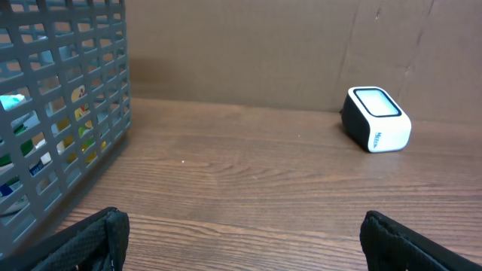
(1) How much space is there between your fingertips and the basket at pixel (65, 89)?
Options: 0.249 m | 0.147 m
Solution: 0.249 m
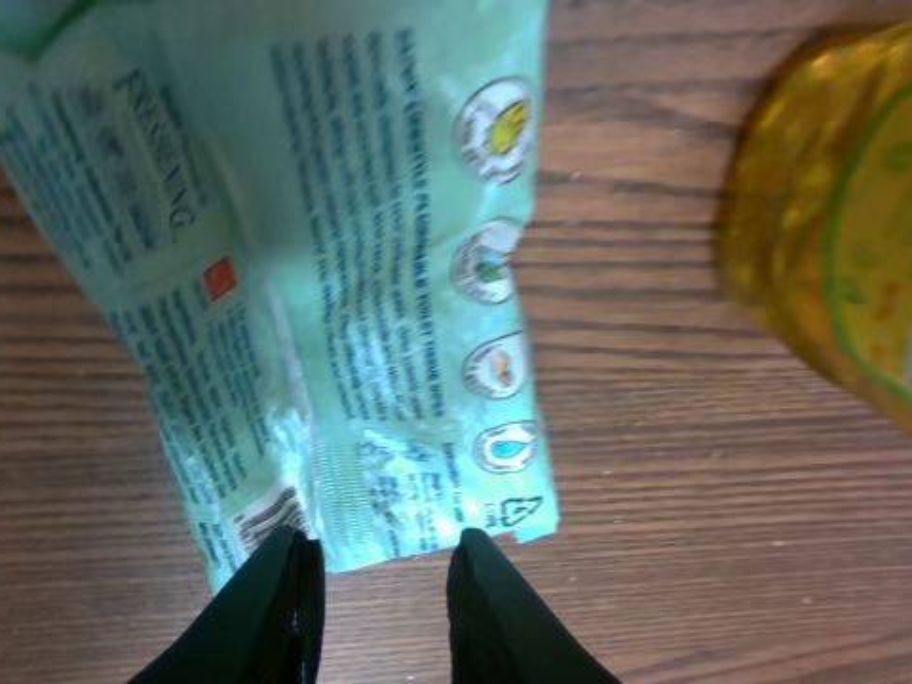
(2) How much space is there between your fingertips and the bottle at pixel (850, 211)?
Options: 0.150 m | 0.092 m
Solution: 0.092 m
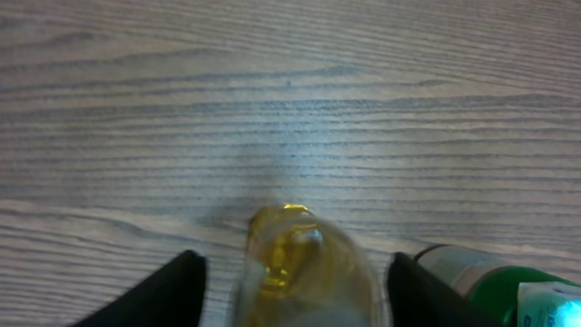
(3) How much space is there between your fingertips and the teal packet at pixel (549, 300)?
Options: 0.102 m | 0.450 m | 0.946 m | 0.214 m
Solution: 0.102 m
